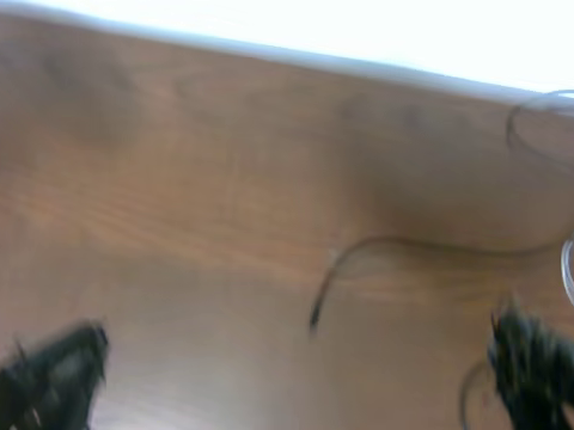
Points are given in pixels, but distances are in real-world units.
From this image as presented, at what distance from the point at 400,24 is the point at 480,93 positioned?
0.164 m

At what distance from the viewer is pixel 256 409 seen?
410 mm

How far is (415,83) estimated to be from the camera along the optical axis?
57.3 cm

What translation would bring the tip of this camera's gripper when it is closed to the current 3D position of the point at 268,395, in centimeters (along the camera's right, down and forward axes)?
(-2.0, 15.9, 32.0)

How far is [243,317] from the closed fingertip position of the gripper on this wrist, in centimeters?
36.2

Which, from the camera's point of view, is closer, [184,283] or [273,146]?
[184,283]

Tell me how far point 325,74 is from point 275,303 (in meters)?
0.343

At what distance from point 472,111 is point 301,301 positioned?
36.9cm

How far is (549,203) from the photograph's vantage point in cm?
50.7

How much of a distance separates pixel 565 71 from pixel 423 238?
309 millimetres

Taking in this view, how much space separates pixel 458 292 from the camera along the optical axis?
0.461 metres

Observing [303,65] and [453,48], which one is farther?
[303,65]

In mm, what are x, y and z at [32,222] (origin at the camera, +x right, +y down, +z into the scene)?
(-316, 10, 480)

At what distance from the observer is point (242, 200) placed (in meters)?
0.498

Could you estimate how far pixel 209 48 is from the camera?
1.929 feet

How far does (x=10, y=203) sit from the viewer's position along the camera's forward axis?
1.602ft

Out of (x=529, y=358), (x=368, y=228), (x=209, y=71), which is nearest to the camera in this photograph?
(x=529, y=358)

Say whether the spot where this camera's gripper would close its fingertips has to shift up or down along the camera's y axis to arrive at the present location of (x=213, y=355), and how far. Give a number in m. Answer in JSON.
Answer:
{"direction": "down", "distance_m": 0.121}

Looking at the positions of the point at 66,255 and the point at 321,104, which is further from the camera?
the point at 321,104

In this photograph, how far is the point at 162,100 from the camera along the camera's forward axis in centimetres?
55.1

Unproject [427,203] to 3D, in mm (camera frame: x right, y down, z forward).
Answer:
(182, -15, 502)

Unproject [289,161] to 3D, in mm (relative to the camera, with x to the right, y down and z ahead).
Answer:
(4, -71, 519)

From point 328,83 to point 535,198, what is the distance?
0.324 metres

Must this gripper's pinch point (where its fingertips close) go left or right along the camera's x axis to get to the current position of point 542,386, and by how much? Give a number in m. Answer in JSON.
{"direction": "right", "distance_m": 0.047}

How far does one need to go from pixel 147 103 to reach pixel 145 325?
0.307 metres

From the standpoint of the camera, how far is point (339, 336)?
439 mm

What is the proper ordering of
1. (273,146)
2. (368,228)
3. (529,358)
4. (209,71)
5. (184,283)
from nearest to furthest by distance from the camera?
(529,358) → (184,283) → (368,228) → (273,146) → (209,71)
